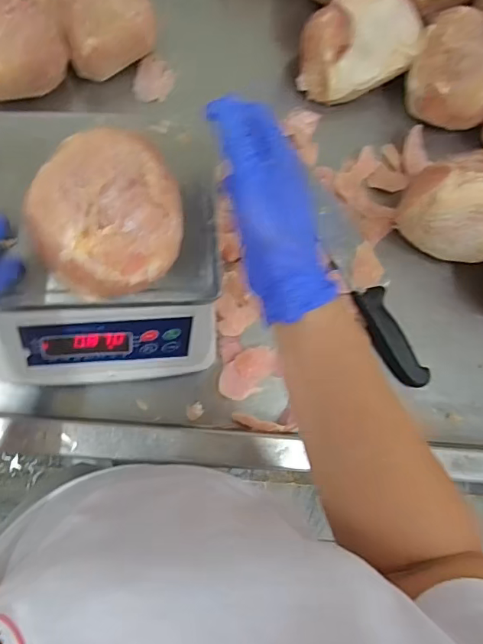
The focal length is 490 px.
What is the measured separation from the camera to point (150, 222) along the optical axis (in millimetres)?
337

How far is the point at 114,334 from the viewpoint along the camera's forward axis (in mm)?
465

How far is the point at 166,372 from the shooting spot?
51.9 centimetres

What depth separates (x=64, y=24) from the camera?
540mm

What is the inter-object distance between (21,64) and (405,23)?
1.507 ft

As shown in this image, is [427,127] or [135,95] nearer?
[135,95]

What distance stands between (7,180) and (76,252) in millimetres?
137

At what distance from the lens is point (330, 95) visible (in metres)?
0.661

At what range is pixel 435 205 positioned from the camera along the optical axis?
0.594 m

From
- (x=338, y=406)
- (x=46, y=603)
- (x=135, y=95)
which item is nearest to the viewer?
(x=46, y=603)

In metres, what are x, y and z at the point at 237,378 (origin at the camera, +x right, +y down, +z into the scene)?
(-0.010, 0.066, 0.559)

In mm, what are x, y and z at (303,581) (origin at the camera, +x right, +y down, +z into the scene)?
(30, 136, 251)

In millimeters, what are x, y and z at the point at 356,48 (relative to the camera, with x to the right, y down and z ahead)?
(129, -327, 633)

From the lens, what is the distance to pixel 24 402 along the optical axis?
531 mm

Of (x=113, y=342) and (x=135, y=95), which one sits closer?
(x=113, y=342)

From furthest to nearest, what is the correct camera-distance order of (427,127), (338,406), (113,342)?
(427,127), (113,342), (338,406)

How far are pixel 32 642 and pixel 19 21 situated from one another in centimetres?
55.9

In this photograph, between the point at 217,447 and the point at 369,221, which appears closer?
the point at 217,447

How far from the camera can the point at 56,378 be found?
0.478m

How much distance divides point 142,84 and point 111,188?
1.142ft

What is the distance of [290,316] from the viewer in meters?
0.322

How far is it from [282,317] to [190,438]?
0.744ft

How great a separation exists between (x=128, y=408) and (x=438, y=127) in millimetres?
547
